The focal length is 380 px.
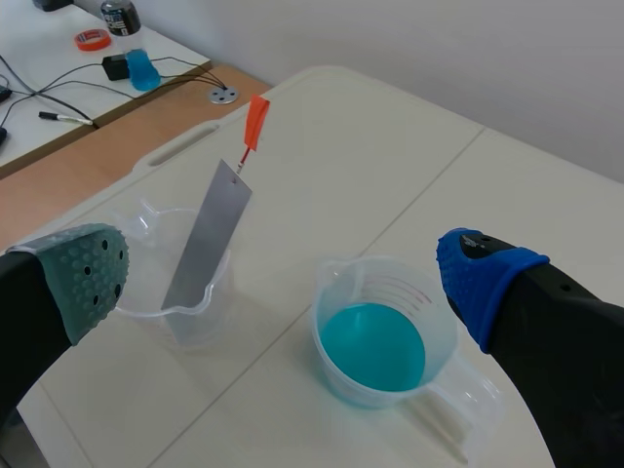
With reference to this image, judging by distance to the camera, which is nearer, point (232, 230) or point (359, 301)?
point (232, 230)

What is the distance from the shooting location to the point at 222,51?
3.224 ft

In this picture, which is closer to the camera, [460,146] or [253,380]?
[253,380]

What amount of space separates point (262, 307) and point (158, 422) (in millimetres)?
117

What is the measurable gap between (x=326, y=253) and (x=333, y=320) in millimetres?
86

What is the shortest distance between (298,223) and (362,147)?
137mm

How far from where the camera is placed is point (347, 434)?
27.3 cm

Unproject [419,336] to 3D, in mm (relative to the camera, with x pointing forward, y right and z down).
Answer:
(286, 77, 79)

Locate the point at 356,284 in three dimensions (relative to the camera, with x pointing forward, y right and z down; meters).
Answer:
(0.277, 0.028, 0.038)

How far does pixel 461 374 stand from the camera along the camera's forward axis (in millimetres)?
226

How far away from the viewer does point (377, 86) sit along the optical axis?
540mm

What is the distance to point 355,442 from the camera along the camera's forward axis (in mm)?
270

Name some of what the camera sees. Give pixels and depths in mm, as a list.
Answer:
- orange tape roll [93, 40]: 1053 mm
- white table [390, 175]: 432 mm

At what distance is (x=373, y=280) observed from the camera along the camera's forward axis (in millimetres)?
276

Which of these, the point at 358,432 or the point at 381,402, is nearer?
the point at 381,402

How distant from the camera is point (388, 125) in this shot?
0.487 m

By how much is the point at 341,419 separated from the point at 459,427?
86 mm

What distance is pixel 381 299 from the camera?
29.3cm
